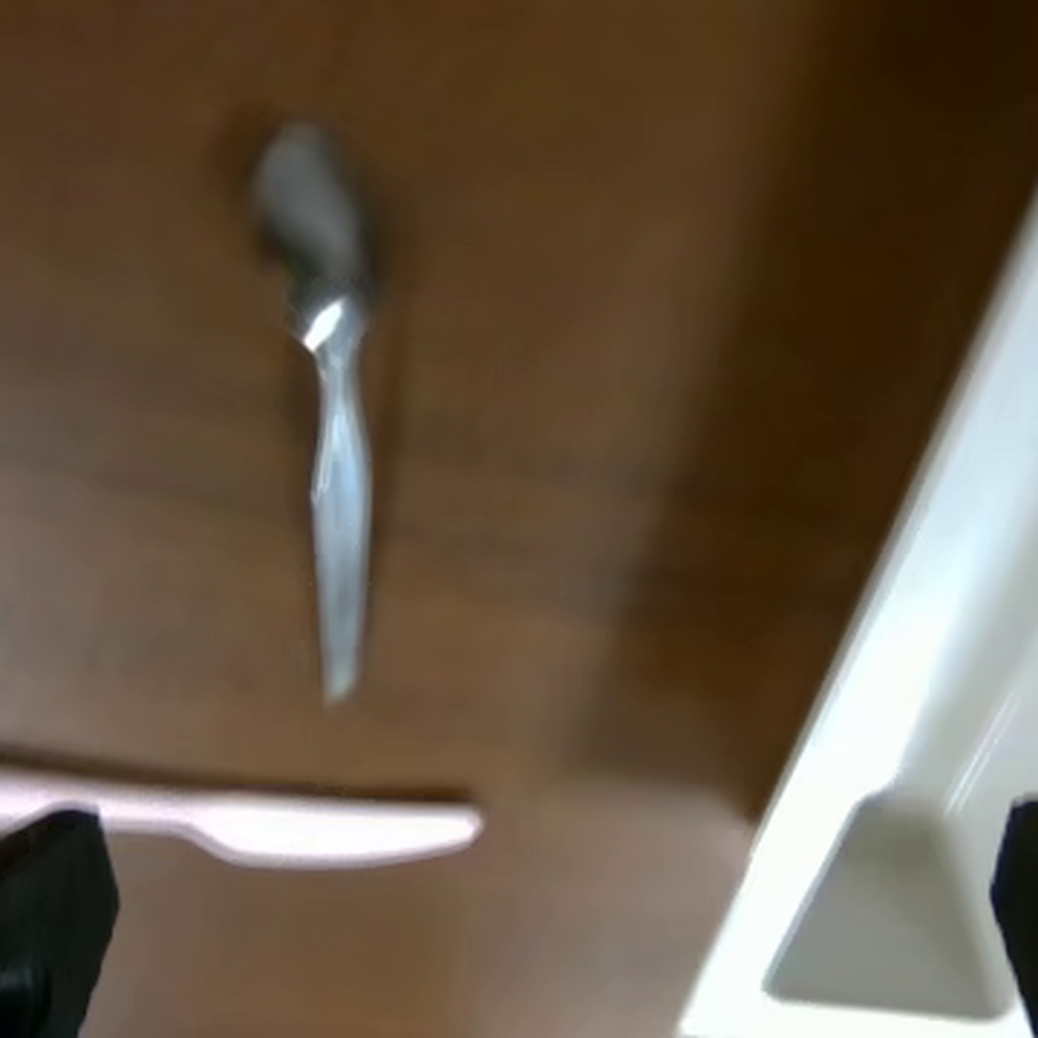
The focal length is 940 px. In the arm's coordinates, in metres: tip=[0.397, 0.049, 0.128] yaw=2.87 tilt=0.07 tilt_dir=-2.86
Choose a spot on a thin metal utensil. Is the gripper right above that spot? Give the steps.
Thin metal utensil: at (312, 220)
Where the gripper would land: (522, 426)
Offset right in the picture ≈ -0.044 m
Offset up in the picture ≈ 0.047 m
Picture right, in the arm's axes = (cos(yaw), sin(yaw)) = (cos(2.87), sin(2.87)) = (-0.963, 0.268)
Picture up, in the arm's axes = (-sin(yaw), cos(yaw)) = (-0.268, -0.963)
Move = offset right * picture right + offset up * picture up = -0.044 * (-0.963, 0.268) + 0.047 * (-0.268, -0.963) = (0.030, -0.057) m
Goal = tip + move = (0.397, 0.049) + (0.030, -0.057) = (0.427, -0.008) m
Distance to move = sqrt(0.030^2 + (-0.057)^2) = 0.064 m
Lined up (within 0.02 m)? 0.064 >= 0.02, so no
